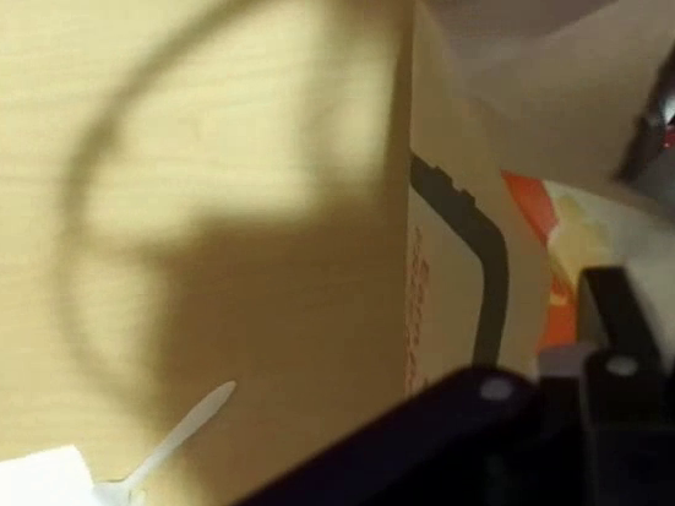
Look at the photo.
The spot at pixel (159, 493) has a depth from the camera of 59.6 cm.
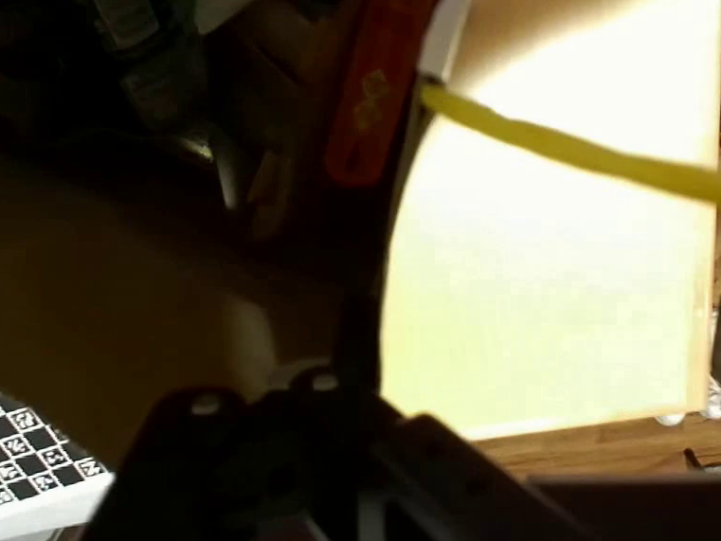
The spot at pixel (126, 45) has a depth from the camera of 25.6 cm.
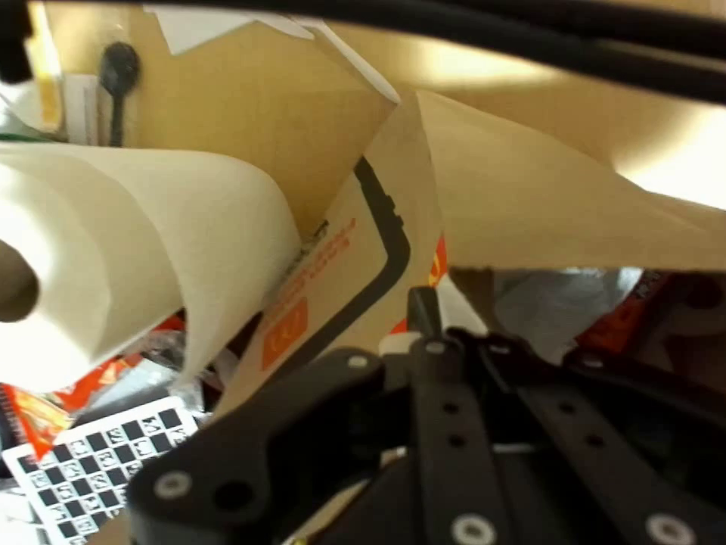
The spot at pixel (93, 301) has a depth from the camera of 23.9 cm.
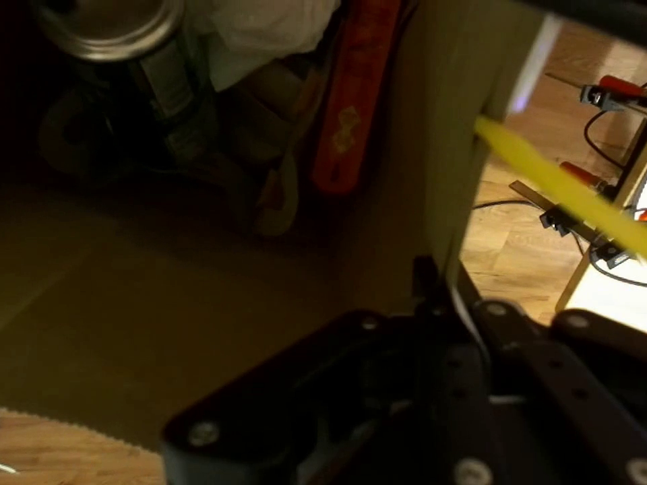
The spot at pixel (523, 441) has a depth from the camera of 8.5 cm.
